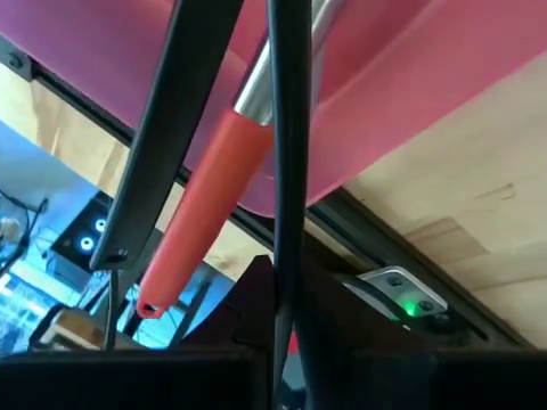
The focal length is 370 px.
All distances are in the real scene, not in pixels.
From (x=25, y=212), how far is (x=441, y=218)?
2924 millimetres

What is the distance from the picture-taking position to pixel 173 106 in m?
0.120

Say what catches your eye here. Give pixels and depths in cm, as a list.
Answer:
- long utensil handles (206, 211): 14.2 cm

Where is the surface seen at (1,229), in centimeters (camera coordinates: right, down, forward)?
(-196.6, 17.7, 252.0)

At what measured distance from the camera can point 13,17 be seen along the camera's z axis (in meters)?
0.130

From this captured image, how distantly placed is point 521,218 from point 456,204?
0.104ft

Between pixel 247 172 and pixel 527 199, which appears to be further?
pixel 527 199

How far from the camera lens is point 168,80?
11.4 cm

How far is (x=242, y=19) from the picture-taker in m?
0.163

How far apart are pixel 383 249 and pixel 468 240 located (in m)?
0.050

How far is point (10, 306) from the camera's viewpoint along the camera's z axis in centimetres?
291.5

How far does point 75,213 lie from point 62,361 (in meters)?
2.595

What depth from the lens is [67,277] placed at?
5.895 feet

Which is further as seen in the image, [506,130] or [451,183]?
[451,183]

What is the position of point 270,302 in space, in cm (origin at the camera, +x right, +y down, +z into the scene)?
(-0.1, 2.0, 7.6)

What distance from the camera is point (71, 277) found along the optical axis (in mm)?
1785

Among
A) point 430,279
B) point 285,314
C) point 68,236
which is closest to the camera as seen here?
point 285,314

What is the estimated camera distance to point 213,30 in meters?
0.105
